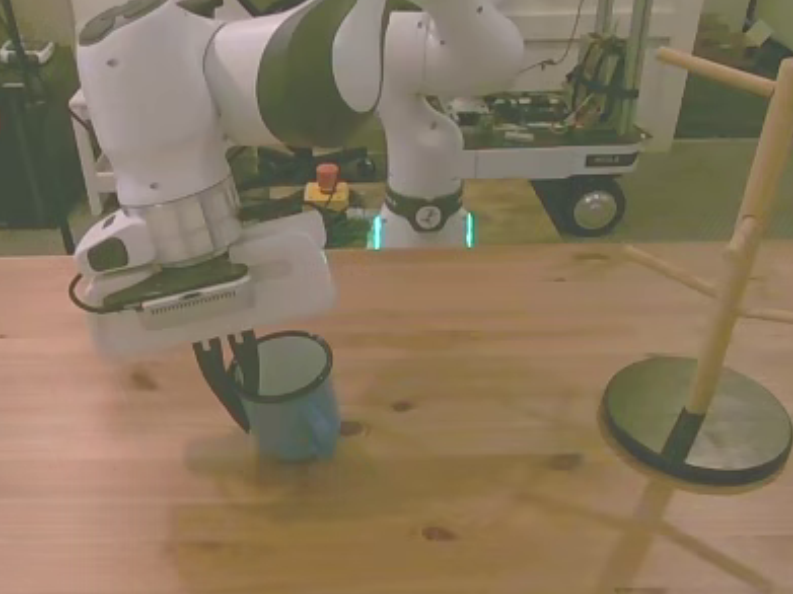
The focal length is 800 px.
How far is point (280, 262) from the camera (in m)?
0.622
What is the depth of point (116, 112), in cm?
54.5
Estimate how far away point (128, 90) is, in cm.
53.6
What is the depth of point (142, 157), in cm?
55.8
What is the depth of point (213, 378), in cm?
66.8
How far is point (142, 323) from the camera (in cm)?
63.6
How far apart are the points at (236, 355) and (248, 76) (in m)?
0.225
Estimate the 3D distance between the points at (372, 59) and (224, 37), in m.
0.113
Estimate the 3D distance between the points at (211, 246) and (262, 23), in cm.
16.5
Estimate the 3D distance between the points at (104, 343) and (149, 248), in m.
0.102
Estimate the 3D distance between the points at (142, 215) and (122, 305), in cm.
8.8
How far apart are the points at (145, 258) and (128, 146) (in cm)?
8.4
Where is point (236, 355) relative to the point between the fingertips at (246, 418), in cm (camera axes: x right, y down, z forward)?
-0.5, -5.7, -3.8
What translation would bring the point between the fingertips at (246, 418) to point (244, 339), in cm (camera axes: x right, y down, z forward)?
0.2, -7.1, -4.4
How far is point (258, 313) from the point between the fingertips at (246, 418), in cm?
11.2
